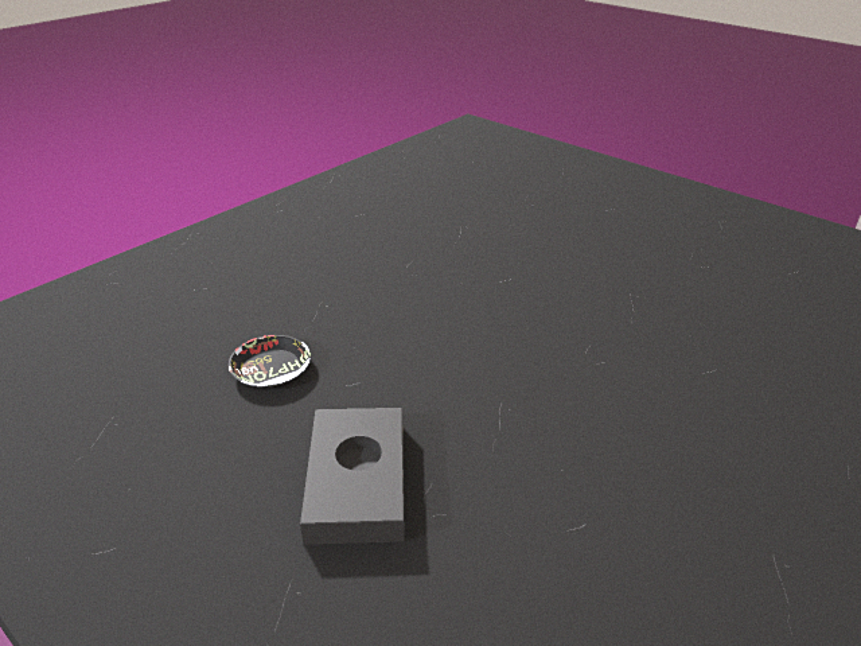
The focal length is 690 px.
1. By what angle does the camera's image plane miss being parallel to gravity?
36°
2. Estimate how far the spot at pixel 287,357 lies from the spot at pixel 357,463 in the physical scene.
12 centimeters
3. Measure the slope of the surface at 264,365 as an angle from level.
0°
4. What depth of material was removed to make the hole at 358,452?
1 centimeter
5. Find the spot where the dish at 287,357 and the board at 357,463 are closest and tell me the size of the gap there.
4 centimeters
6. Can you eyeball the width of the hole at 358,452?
3 centimeters
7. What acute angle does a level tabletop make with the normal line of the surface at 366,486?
90°
